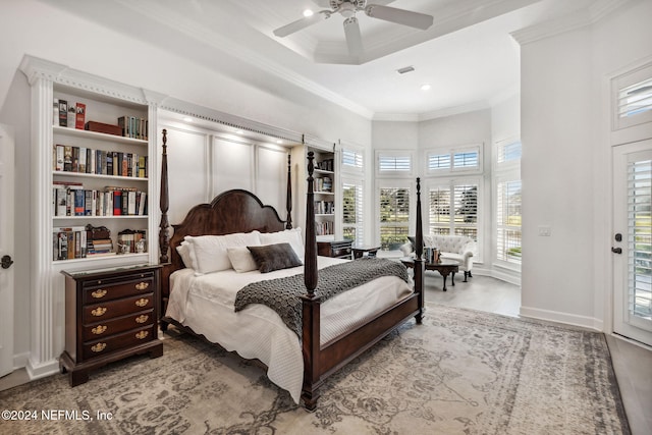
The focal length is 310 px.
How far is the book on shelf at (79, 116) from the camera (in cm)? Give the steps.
Edge pixels: (80, 102), (80, 129)
Actual span ≈ 23.9 cm
Apparent span = 129 - 102 = 27 px
Depth = focal length * actual span / apparent span = 310 * 23.9 / 27 = 274.4 cm
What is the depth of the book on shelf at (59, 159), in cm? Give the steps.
Edge pixels: (59, 144), (59, 171)
Actual span ≈ 22.2 cm
Apparent span = 171 - 144 = 27 px
Depth = focal length * actual span / apparent span = 310 * 22.2 / 27 = 254.9 cm
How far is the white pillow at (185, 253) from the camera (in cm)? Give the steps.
Edge pixels: (182, 241), (188, 268)
Actual span ≈ 30.5 cm
Apparent span = sqrt((188 - 182)^2 + (268 - 241)^2) = 28 px
Depth = focal length * actual span / apparent span = 310 * 30.5 / 28 = 337.7 cm
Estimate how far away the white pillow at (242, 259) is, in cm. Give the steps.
Edge pixels: (229, 260), (254, 260)
Actual span ≈ 27.8 cm
Apparent span = 254 - 229 = 25 px
Depth = focal length * actual span / apparent span = 310 * 27.8 / 25 = 344.7 cm
